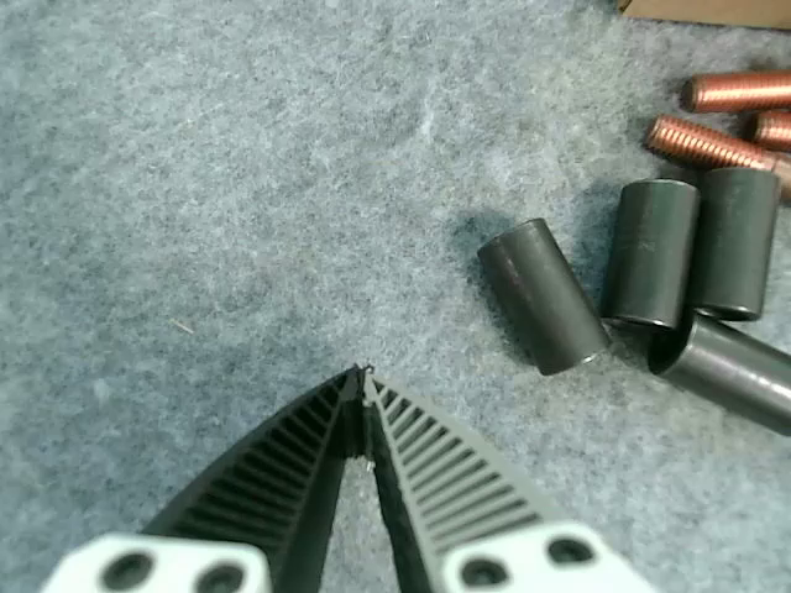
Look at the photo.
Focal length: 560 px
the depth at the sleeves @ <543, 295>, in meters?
0.125 m.
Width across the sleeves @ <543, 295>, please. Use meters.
0.018 m.
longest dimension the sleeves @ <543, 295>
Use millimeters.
34 mm.
